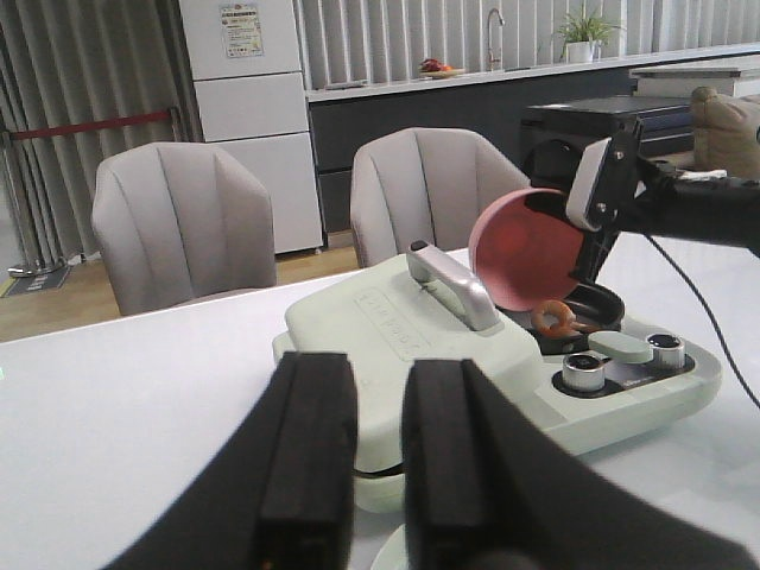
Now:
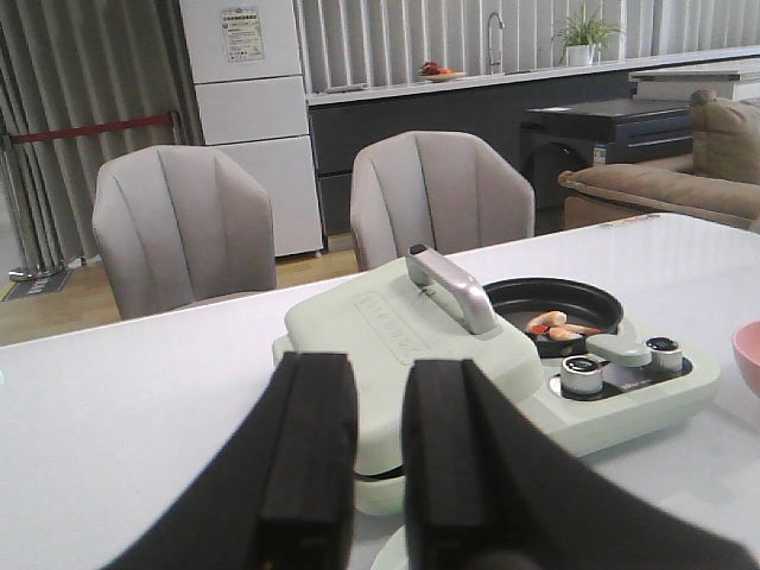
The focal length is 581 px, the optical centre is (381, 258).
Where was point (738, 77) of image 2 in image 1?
[738, 74]
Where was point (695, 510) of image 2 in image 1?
[696, 507]
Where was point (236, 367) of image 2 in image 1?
[236, 364]
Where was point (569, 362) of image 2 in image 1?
[571, 359]
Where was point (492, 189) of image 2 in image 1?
[492, 186]
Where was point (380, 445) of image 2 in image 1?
[380, 443]
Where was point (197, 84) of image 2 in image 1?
[197, 81]
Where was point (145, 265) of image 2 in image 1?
[145, 262]
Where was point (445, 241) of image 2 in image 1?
[446, 238]
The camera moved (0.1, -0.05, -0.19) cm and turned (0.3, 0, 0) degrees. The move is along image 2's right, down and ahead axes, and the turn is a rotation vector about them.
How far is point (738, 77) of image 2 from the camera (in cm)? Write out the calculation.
Same point in image 1: (738, 74)
Lens distortion: small
With the camera's turn undone = (738, 74) rotated by (-0.3, 0, 0) degrees = (737, 77)
Disparity in x = 737 − 738 = -1 px, too small to triangulate
Depth ≈ 211.5 cm
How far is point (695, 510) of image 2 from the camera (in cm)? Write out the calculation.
Same point in image 1: (696, 507)
Lens distortion: small
With the camera's turn undone = (696, 507) rotated by (-0.3, 0, 0) degrees = (697, 511)
Disparity in x = 697 − 695 = 2 px, too small to triangulate
Depth ≈ 43.9 cm
